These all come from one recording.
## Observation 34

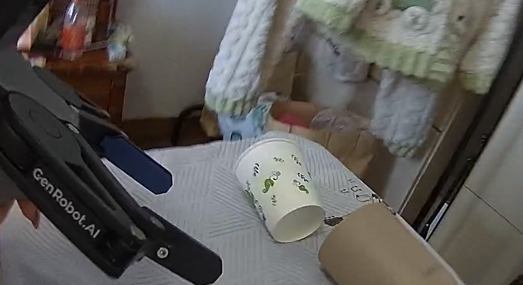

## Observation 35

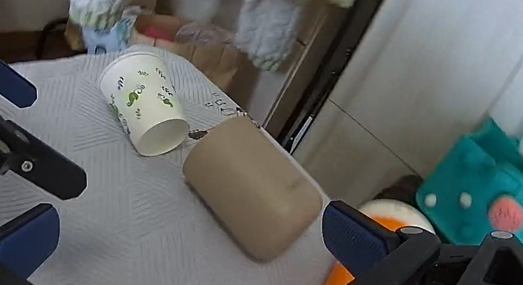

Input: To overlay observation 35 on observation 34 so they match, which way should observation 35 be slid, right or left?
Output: Right.
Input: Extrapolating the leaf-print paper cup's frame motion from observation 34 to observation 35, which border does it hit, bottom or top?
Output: Top.
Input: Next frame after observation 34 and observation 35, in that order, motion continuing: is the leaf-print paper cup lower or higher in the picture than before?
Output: Higher.
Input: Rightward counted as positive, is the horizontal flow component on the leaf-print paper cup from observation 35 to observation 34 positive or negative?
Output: Positive.
